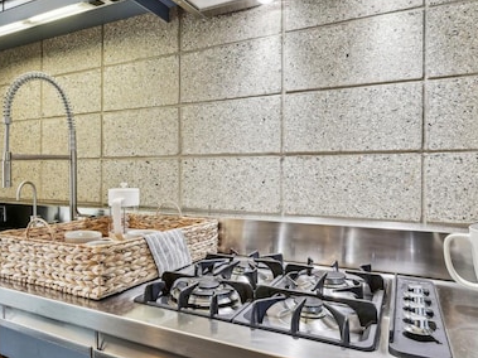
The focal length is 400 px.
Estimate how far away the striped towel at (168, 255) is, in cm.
100.1
